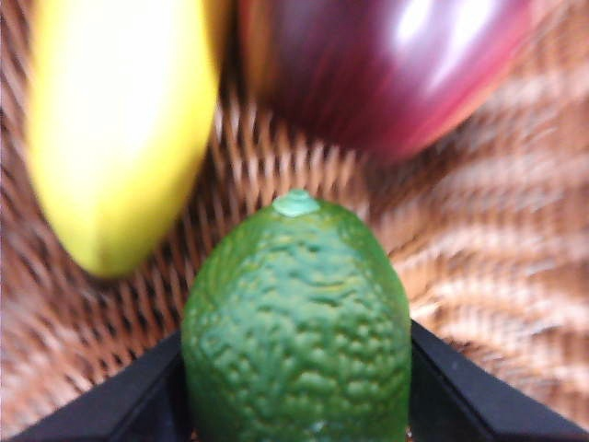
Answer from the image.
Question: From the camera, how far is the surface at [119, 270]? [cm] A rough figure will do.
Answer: about 11 cm

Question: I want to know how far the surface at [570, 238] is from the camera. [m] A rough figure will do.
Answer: about 0.12 m

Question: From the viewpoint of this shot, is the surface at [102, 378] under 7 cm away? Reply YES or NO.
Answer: NO

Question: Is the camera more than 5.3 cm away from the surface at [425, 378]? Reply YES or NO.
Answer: YES

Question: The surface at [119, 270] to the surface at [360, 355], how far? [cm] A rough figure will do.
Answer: about 7 cm

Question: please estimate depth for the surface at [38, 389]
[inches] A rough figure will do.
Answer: about 5 in

